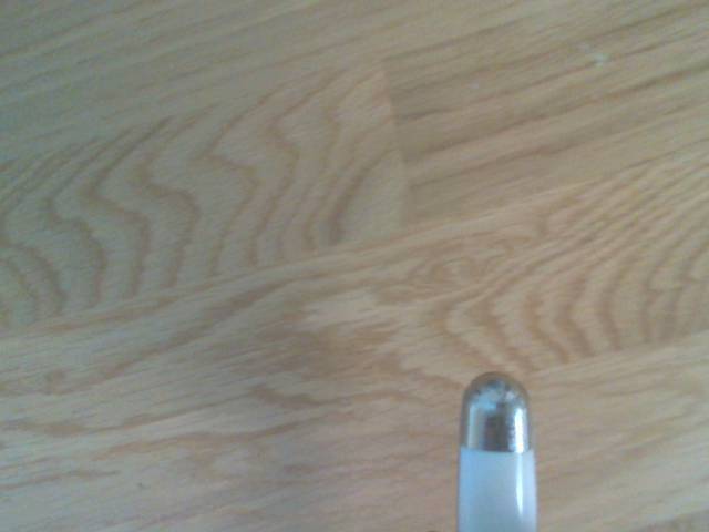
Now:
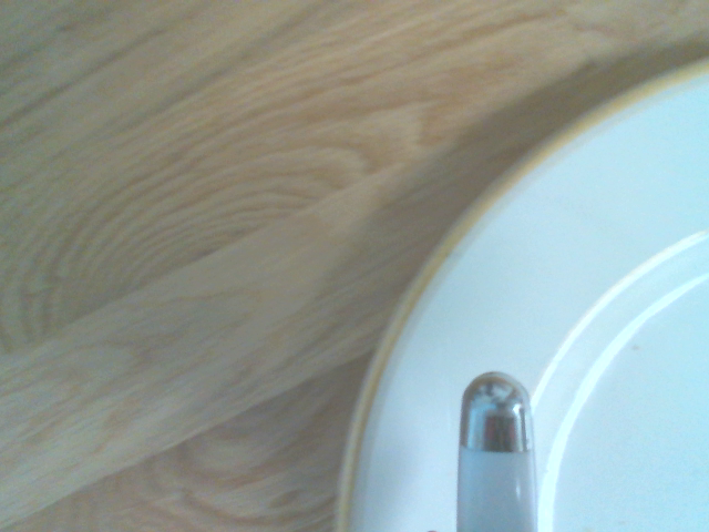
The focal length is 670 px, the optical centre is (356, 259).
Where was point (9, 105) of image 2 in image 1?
[651, 66]
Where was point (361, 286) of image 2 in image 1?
out of view
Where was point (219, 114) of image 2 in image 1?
out of view
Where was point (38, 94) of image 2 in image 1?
[690, 61]
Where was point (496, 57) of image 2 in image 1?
out of view
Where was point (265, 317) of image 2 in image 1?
out of view
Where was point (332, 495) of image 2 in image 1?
out of view
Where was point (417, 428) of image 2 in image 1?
out of view
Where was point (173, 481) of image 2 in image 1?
out of view
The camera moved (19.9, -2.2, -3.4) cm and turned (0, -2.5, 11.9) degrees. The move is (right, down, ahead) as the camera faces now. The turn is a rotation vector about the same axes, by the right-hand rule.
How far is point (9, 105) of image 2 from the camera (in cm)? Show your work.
Same point in image 1: (651, 66)
Lens distortion: small
Without the rotation = (651, 66) rotated by (0, 2.5, -11.9) degrees = (639, 1)
Parallax in x = 639 - 9 = 630 px
Pixels from centre = 639 - 356 = 283 px
Depth = (focal length × move right - pixels from centre × move ahead) / parallax = (670 × 19.9 - 283 × (-3.4)) / 630 = (13333 - (-962.2)) / 630 = 14295.2 / 630 = 22.7 cm
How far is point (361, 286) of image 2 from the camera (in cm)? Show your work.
Same point in image 1: out of view, so can't triangulate
Depth by eye ≈ 21.1 cm
